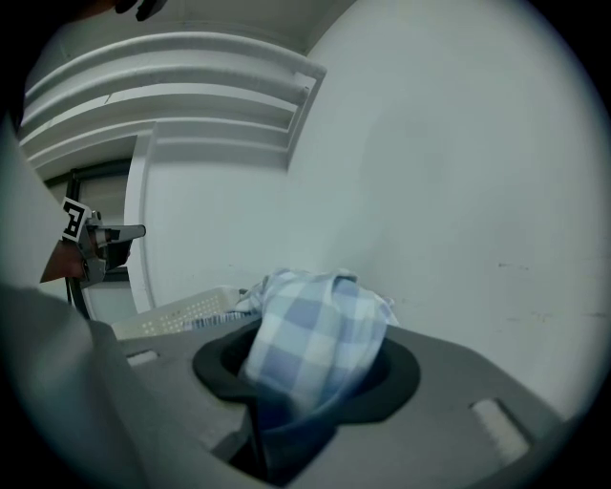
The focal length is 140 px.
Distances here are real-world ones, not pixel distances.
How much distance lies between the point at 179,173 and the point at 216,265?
0.629 meters

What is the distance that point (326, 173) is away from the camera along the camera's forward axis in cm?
62.0

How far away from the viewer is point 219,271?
32.27 inches

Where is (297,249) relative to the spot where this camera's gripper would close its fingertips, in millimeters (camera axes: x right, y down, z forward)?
(-49, -15, 797)

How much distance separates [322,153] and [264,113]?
0.687 m

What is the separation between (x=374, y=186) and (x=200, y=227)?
924mm

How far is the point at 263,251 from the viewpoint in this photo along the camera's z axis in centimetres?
96.1

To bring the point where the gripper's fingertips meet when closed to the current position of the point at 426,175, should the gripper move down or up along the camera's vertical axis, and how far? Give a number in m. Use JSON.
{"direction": "up", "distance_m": 0.223}

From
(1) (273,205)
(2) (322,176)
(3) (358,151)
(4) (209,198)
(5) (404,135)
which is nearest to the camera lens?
(5) (404,135)

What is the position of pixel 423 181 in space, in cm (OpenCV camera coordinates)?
(29.2, -15.4, 28.5)

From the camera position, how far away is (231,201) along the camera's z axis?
0.839m

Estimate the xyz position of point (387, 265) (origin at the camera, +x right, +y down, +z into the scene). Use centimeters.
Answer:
(24.1, 6.7, 39.5)

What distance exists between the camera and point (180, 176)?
2.192 feet

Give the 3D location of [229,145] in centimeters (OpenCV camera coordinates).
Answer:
(-51.9, -66.4, 79.7)

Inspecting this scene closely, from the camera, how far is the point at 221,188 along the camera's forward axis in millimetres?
804

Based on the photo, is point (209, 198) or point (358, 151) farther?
point (209, 198)

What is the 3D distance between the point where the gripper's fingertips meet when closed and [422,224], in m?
0.369

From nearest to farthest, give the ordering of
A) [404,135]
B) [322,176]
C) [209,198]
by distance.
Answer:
[404,135] → [322,176] → [209,198]

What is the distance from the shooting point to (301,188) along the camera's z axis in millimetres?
828

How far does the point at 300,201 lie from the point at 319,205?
0.206m

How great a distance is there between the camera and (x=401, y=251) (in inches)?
13.99

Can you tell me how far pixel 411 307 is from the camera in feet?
1.059

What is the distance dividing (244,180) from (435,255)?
103.4cm

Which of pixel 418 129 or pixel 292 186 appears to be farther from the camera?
pixel 292 186

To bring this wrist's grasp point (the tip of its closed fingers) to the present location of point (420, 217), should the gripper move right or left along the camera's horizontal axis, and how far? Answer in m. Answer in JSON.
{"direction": "right", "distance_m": 0.294}

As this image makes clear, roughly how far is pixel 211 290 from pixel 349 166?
646mm
